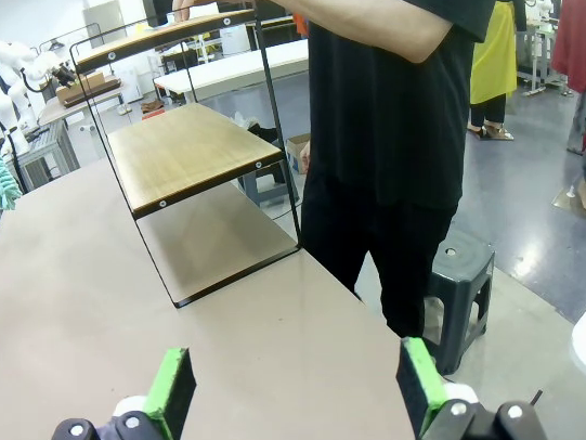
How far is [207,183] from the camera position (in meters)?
0.47

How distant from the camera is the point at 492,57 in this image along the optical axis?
6.870 feet

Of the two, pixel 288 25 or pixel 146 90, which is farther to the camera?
pixel 288 25

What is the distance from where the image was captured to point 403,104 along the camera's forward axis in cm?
54.5

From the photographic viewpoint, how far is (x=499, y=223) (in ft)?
5.97

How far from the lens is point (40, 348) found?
0.47 meters

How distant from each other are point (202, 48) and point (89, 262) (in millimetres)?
5184

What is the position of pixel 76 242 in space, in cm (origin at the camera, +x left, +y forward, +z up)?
(44.2, 71.2, -4.1)

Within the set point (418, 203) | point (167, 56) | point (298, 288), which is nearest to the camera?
point (298, 288)

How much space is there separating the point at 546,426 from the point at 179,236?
1.20 m

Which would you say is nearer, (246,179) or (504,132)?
(246,179)

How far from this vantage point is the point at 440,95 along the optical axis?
52.7 cm

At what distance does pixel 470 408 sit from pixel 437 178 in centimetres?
55.1

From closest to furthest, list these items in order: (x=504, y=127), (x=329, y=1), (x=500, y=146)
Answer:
(x=329, y=1)
(x=500, y=146)
(x=504, y=127)

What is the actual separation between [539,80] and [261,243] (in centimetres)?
444.7

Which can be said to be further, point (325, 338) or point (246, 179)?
point (246, 179)

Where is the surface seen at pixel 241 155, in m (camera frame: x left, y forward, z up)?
(0.067, 0.502, 0.085)

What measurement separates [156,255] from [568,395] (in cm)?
131.5

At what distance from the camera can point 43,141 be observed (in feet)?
6.87

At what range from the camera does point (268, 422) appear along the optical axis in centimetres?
35.6

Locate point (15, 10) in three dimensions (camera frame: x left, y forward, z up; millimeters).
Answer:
(4018, 4098, 3170)

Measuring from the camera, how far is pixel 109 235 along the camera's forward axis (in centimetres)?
70.8

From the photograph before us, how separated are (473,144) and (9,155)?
123.03 inches
